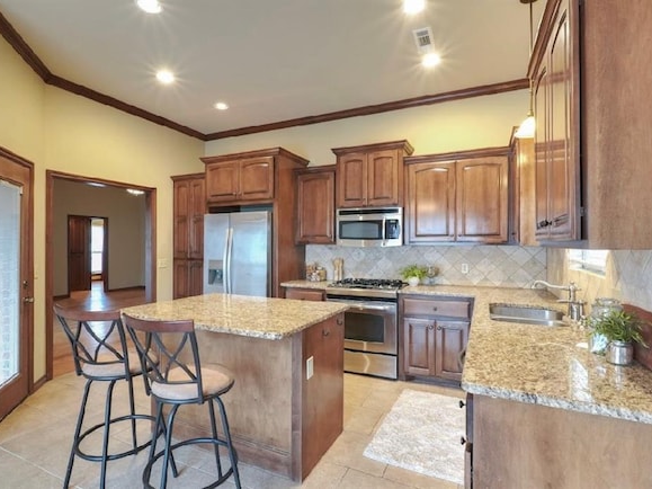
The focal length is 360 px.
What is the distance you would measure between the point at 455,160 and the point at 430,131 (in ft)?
2.18

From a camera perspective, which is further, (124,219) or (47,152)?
(124,219)

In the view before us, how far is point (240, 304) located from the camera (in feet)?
8.69

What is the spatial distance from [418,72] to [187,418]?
3.68 meters

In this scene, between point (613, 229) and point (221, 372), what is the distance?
6.22 ft

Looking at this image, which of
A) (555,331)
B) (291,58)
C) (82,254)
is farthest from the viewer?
(82,254)

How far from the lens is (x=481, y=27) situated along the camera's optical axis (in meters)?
2.87

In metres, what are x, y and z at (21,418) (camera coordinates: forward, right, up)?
(2.92, -2.47, -1.41)

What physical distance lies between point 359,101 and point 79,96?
3.15 m

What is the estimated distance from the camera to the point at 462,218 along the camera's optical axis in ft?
12.4

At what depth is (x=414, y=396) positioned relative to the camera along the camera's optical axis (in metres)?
3.33

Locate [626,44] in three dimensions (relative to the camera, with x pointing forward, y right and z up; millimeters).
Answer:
(1070, 897, 596)

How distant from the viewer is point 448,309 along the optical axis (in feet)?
11.5

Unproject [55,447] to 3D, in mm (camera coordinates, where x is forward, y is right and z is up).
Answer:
(2509, -1885, -1418)

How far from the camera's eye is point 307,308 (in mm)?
2526

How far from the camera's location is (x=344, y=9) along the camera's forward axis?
2637mm

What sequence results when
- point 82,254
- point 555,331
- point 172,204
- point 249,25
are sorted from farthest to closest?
point 82,254, point 172,204, point 249,25, point 555,331

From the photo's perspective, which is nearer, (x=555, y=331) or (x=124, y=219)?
(x=555, y=331)

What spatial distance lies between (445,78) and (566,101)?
2.80m

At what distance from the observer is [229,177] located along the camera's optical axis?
461 cm

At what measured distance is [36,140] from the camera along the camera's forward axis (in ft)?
11.4

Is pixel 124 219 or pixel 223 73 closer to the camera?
pixel 223 73

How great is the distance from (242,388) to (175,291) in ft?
10.9
